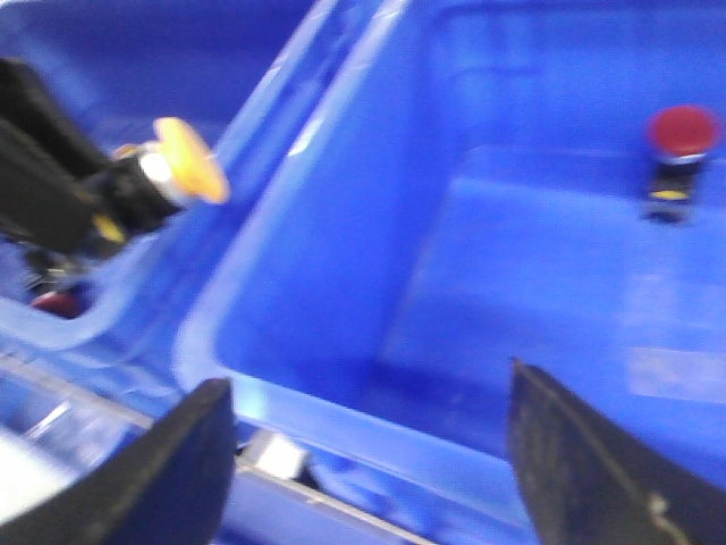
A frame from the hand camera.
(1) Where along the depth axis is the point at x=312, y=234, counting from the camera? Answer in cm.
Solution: 29.1 cm
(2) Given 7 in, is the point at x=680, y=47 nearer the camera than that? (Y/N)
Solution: N
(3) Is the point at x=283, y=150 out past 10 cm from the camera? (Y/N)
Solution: Y
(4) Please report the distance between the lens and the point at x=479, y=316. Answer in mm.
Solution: 387 mm
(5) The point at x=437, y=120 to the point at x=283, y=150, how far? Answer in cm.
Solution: 13.3 cm
